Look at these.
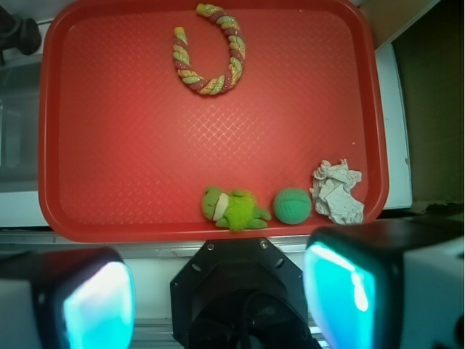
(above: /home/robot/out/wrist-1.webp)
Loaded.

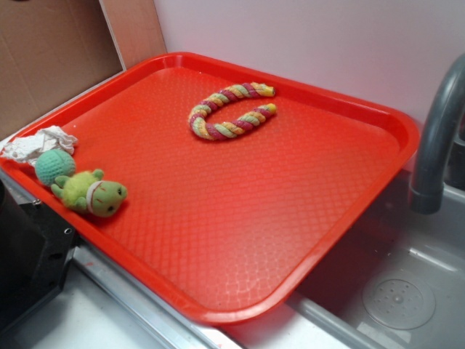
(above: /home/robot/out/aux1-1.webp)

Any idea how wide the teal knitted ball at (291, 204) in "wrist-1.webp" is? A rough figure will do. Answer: 4 cm
